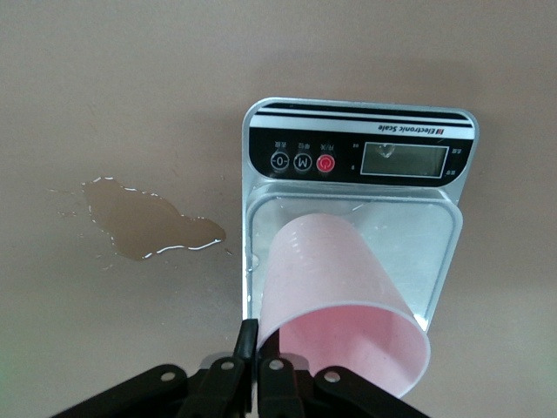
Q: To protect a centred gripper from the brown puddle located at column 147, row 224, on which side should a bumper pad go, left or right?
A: Left
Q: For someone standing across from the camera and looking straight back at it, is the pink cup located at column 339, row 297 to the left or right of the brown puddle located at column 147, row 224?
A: Left
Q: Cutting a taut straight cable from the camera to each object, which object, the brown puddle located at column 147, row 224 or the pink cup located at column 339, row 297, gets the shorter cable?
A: The pink cup
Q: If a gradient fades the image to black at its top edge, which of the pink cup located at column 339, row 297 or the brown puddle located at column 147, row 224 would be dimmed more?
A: The brown puddle
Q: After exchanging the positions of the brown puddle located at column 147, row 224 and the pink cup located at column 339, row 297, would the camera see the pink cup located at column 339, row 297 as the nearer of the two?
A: No
